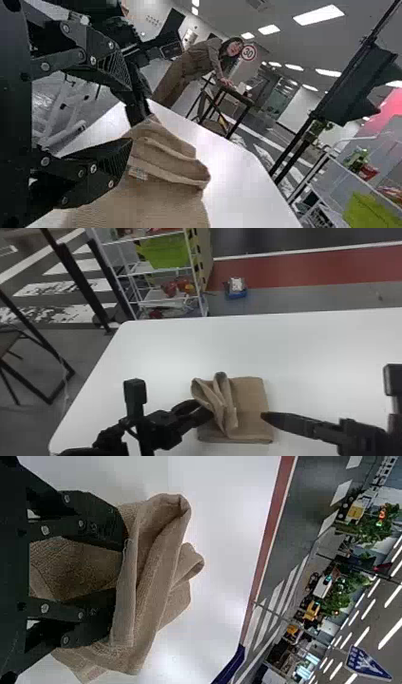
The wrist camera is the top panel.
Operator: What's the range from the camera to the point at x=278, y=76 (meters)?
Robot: ~8.24m
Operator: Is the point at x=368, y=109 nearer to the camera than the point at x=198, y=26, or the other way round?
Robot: the point at x=368, y=109
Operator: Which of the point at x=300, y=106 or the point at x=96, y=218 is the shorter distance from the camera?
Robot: the point at x=96, y=218
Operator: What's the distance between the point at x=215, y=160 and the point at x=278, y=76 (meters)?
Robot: ~8.33m
